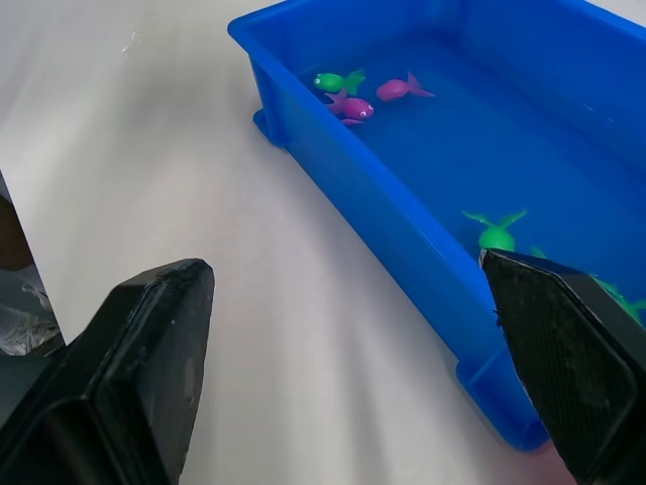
Q1. What's the camera's distance to point <55, 306>?
a: 11 cm b: 24 cm
A1. b: 24 cm

Q2. Need to know if point <341, 437> is further from the camera than point <584, 296>.
a: Yes b: No
A2. a: Yes

Q3. Point <420, 456> to point <584, 296>, how far?
a: 31 cm b: 15 cm
A3. b: 15 cm

Q4. Which of these is closer to the viewer: point <420, 456> or point <86, 270>?
a: point <420, 456> b: point <86, 270>
A4. a: point <420, 456>

Q5. Q: distance between point <266, 463> and point <295, 354>?
a: 3 cm b: 5 cm
A5. b: 5 cm

Q6. Now find how far point <341, 437> is from point <55, 306>.
a: 28 cm b: 41 cm c: 19 cm
A6. c: 19 cm

Q7. Work out how far point <295, 354> is from the camera's viewpoint.
a: 21 cm b: 13 cm
A7. a: 21 cm

